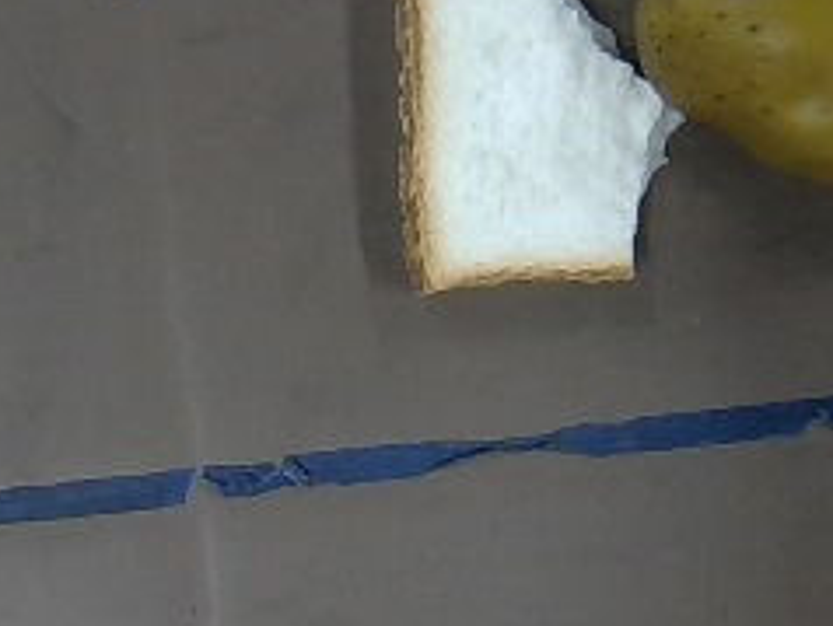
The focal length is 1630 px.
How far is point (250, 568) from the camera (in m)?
0.456
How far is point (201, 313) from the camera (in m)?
0.447
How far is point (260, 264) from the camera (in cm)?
44.5
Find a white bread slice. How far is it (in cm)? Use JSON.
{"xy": [537, 131], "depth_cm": 42.6}
